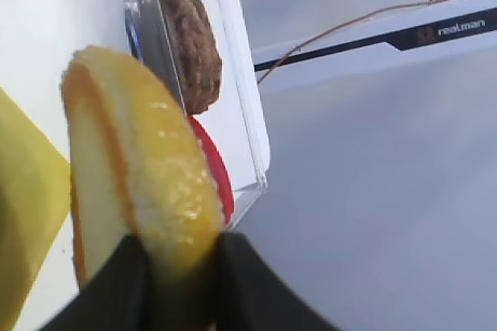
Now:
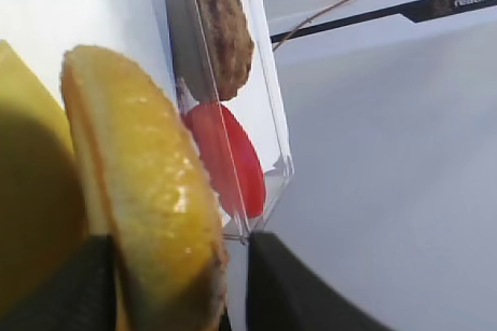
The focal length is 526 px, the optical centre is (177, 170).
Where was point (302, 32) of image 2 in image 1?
[291, 60]
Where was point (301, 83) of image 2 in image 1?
[294, 110]
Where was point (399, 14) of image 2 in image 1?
[384, 42]
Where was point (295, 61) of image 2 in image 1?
[283, 88]
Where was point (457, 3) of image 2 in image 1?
[441, 32]
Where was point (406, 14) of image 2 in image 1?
[392, 42]
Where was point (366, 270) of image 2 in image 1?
[361, 297]
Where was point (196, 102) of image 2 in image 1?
hidden
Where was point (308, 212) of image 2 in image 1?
[303, 239]
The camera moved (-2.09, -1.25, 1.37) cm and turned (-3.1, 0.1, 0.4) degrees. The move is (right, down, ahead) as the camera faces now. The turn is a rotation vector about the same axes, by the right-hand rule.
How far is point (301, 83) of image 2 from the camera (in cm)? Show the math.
In image 1: (294, 110)
Lens distortion: small
Without the rotation = (294, 110) rotated by (3.1, -0.1, -0.4) degrees = (293, 80)
Disparity in x = 293 − 301 = -8 px, too small to triangulate
Estimated depth ≈ 172.9 cm
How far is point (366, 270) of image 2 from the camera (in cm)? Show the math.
In image 1: (361, 297)
Lens distortion: small
Without the rotation = (361, 297) rotated by (3.1, -0.1, -0.4) degrees = (359, 266)
Disparity in x = 359 − 366 = -7 px, too small to triangulate
Estimated depth ≈ 183.3 cm
